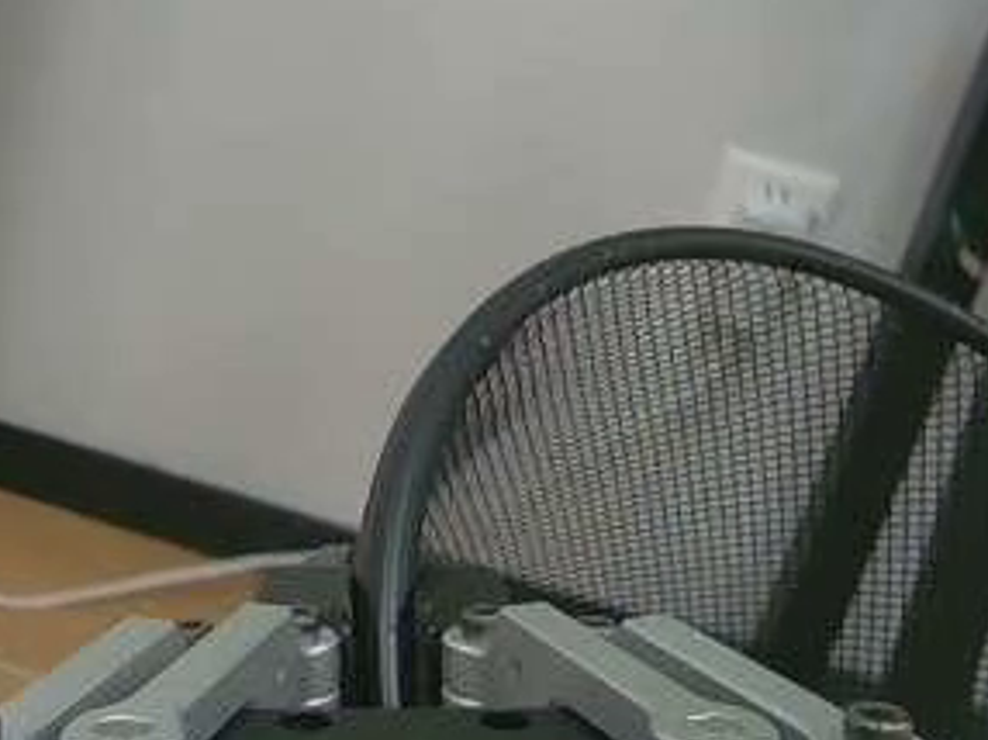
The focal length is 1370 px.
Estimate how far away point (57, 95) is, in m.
1.07
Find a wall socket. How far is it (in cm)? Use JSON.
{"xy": [789, 198], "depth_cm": 98.7}
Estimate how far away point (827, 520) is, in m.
0.91
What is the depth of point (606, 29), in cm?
98.9
